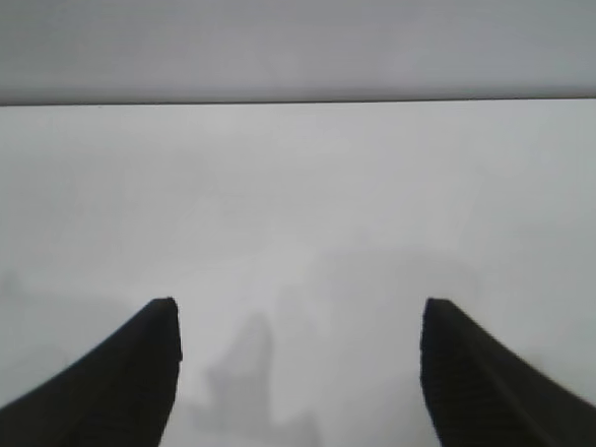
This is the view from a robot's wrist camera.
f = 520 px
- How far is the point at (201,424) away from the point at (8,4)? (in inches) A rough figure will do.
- ~8 in
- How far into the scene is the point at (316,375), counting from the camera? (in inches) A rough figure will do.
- Looks like 10 in.
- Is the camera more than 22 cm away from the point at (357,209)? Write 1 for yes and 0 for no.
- 1
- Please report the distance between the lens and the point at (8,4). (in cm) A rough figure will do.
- Roughly 24 cm.
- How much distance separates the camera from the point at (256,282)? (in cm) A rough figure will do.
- About 27 cm from the camera.
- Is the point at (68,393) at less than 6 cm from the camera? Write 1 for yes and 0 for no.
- 0
